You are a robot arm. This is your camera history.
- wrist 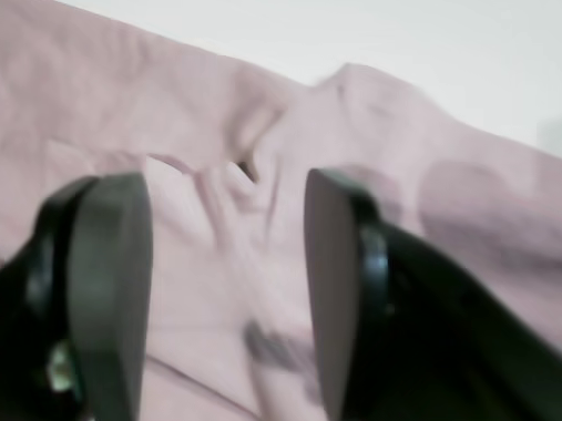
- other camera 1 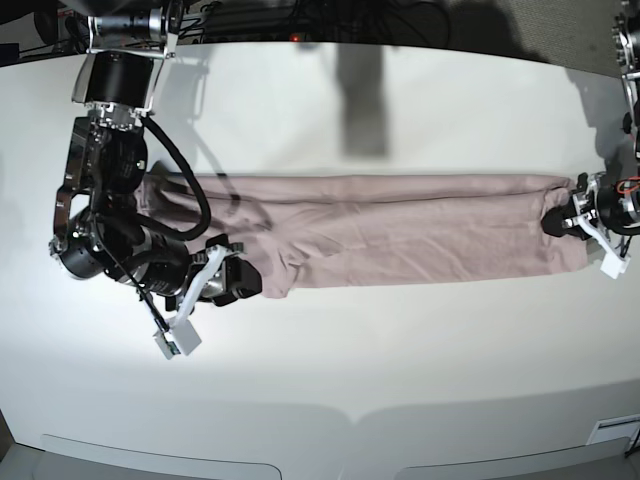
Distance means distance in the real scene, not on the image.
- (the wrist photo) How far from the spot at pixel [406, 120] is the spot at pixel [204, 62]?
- 100 millimetres.
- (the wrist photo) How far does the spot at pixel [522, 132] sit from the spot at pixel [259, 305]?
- 132 millimetres.
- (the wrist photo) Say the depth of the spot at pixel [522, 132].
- 268 millimetres.
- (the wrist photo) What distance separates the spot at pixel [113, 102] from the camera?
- 302 millimetres.
